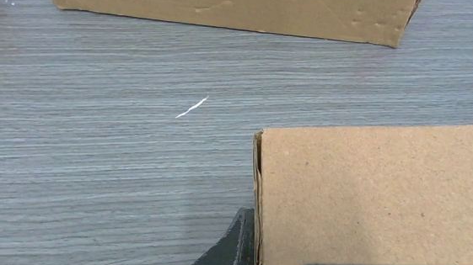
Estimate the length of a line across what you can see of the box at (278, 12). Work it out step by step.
Actual size ≈ 22.7 cm
Edge pixels: (97, 12), (413, 12)
Apparent size = 413 − 97 = 316 px
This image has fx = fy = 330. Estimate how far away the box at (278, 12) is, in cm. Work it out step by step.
Depth = focal length × actual size ÷ apparent size = 330 × 22.7 ÷ 316 = 23.7 cm
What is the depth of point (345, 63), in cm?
23.5
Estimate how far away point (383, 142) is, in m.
0.10
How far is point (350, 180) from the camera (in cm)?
9.2
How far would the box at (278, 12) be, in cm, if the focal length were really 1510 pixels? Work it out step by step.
Depth = focal length × actual size ÷ apparent size = 1510 × 22.7 ÷ 316 = 108.5 cm
